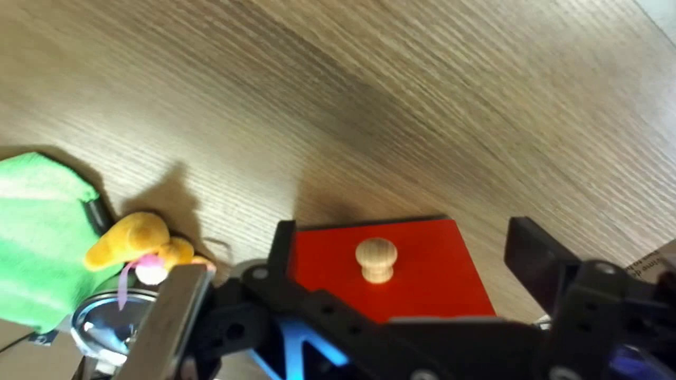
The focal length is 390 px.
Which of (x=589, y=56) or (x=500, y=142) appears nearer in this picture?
(x=589, y=56)

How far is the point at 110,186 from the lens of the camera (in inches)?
10.22

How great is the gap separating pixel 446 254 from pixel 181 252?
17.8 centimetres

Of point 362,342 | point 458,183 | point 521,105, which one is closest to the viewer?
point 362,342

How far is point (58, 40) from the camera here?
0.207 m

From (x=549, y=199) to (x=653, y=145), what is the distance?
0.217 feet

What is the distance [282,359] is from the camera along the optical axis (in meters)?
0.101

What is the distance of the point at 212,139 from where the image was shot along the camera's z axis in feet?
0.785

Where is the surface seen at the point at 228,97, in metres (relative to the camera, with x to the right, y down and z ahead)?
(-0.064, -0.055, 0.224)

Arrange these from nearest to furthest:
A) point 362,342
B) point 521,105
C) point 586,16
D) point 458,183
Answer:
point 362,342, point 586,16, point 521,105, point 458,183

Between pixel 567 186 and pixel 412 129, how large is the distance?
11.6 cm

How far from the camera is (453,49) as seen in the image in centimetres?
20.9

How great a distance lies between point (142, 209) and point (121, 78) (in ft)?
0.312

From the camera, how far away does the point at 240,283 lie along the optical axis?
11.2 centimetres

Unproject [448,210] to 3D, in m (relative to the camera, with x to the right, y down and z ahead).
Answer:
(0.076, 0.013, 0.272)

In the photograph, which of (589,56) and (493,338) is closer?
(493,338)

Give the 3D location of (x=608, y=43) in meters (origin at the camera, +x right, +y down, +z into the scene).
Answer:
(0.143, -0.079, 0.206)

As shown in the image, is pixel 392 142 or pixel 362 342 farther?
pixel 392 142

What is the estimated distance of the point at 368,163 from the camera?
24.9 centimetres

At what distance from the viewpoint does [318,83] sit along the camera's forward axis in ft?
0.719

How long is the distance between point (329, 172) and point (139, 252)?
128 millimetres

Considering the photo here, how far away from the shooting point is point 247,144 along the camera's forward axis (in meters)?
0.242

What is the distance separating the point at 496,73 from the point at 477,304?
12.7 centimetres
